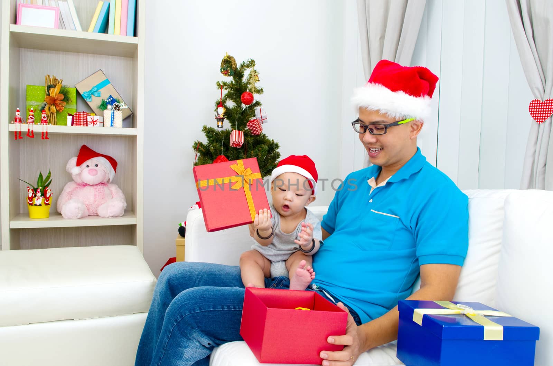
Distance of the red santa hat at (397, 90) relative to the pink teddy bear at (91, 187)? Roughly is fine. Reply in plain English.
roughly 1.7 m

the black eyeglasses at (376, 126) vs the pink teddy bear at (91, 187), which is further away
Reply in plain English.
The pink teddy bear is further away.

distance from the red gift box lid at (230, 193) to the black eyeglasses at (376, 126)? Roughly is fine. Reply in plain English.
The distance is about 0.5 m.

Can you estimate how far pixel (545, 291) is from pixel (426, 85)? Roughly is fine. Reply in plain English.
My estimate is 0.7 m.

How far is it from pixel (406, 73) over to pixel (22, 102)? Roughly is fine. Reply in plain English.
About 1.9 m.

